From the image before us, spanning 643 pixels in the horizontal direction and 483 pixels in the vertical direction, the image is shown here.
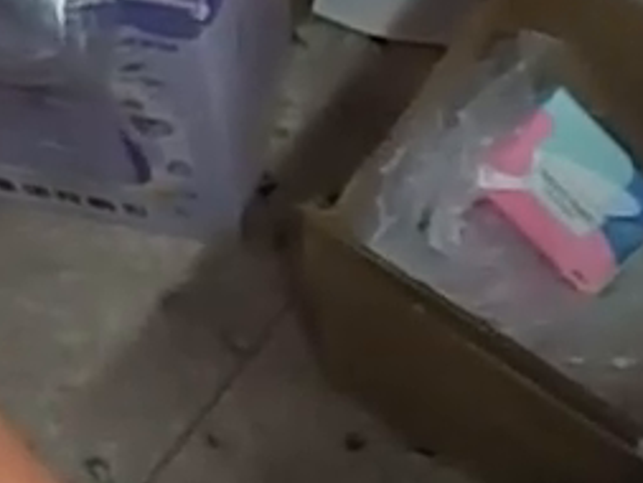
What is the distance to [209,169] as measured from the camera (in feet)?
3.451

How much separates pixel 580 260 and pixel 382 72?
344mm

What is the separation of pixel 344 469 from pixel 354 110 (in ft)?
1.010

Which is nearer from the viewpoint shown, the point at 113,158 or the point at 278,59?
the point at 113,158

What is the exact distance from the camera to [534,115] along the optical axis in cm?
94.0

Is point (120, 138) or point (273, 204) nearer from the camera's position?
point (120, 138)

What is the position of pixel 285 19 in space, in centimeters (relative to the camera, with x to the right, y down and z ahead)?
(-2.9, -18.2, 120.5)

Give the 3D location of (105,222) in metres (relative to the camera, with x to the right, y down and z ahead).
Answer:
(-0.171, -0.015, 1.163)

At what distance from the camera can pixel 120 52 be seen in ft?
2.988

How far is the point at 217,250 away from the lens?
1151mm

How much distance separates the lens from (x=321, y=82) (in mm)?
1222

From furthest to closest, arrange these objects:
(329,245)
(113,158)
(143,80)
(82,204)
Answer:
1. (82,204)
2. (113,158)
3. (143,80)
4. (329,245)

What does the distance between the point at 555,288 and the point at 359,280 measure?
0.175 meters

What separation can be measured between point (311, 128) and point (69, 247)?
0.220 m

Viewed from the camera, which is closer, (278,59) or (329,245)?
(329,245)

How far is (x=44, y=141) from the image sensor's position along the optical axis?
1020mm

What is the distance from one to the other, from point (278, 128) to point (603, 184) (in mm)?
344

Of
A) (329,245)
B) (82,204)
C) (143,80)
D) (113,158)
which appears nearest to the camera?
(329,245)

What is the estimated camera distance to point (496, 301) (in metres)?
0.940

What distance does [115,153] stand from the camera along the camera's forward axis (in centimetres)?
103.7

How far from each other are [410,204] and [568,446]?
18.8 centimetres

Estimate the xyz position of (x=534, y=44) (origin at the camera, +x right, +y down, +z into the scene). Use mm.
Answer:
(138, -127, 940)

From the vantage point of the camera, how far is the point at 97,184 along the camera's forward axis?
1095 millimetres
